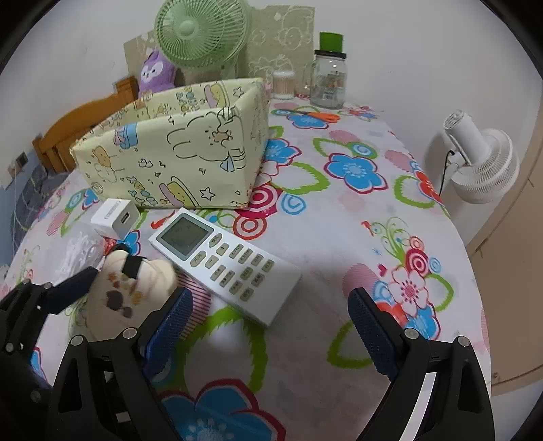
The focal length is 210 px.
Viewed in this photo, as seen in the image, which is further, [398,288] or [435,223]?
[435,223]

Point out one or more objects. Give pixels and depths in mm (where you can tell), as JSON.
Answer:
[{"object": "glass jar", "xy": [329, 78]}, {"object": "white remote control", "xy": [226, 265], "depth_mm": 136}, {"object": "white charger block", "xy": [115, 217], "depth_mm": 162}, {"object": "pale yellow fabric box", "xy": [173, 156], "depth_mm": 148}, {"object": "white fan", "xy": [482, 159]}]

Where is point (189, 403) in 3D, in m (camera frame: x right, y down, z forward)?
(-0.051, 0.108, 0.091)

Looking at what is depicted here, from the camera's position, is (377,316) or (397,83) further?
(397,83)

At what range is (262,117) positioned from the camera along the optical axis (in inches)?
8.04

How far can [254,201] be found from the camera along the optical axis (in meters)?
0.202

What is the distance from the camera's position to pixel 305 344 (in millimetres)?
119

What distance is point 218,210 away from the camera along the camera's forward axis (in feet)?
0.644

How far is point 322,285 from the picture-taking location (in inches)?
5.70

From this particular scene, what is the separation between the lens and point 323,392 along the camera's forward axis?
0.097 metres

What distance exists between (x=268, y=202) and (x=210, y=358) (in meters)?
0.146

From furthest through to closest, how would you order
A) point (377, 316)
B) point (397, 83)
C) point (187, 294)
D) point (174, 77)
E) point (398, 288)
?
point (174, 77), point (397, 83), point (398, 288), point (187, 294), point (377, 316)

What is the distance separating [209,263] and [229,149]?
8.3 centimetres

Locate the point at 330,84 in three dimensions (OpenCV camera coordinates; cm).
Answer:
(12.9, -31.5, 34.9)

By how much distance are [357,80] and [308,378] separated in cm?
65.7

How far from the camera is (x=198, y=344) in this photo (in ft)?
0.391

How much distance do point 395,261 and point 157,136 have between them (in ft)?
0.715

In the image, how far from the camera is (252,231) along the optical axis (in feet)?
0.587
